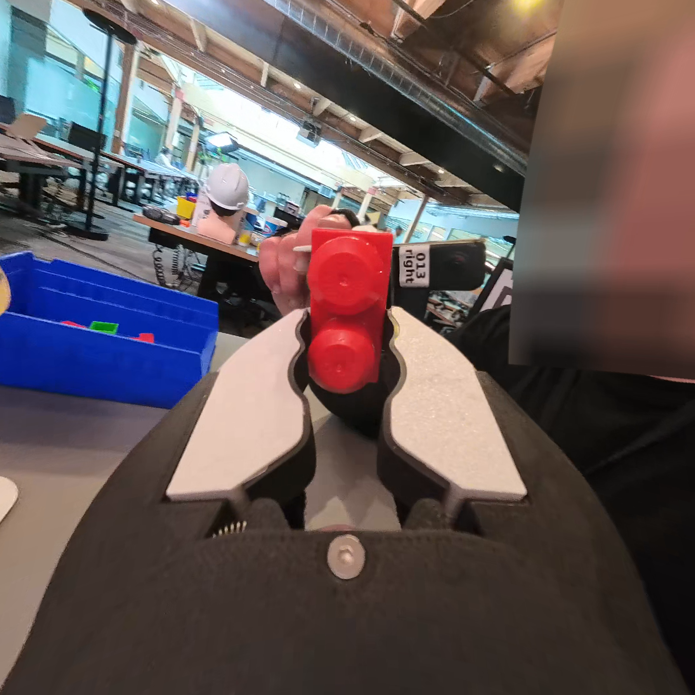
line length the spot at pixel (456,79) to the spot at pixel (408,465) (centimetres)	497.9
farthest of the spot at pixel (262,288) and the spot at pixel (456,79)	spot at pixel (456,79)
deeper object, the spot at pixel (431,246) vs the spot at pixel (408,465)	spot at pixel (431,246)
the spot at pixel (42,527) depth (centimetres)	26.6
